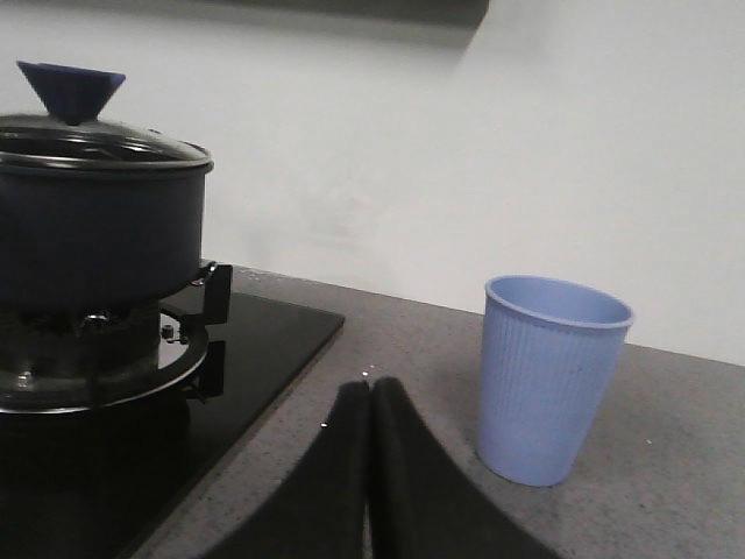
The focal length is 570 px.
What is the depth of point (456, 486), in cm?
7.5
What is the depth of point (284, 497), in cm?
7.3
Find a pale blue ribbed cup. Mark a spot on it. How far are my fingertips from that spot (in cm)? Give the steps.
Where the fingertips would meet: pixel (380, 422), depth ≈ 11.7 cm
Pale blue ribbed cup: pixel (554, 332), depth ≈ 28.3 cm
Forward = object depth − fingertip depth = 28.3 − 11.7 = 16.6 cm
Right of the fingertips ≈ 8.7 cm
Down from the fingertips ≈ 0.0 cm
Straight-line distance = √(forward² + right² + down²) = √(16.6² + 8.7² + 0.0²) = 18.7 cm
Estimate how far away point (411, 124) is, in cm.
57.8
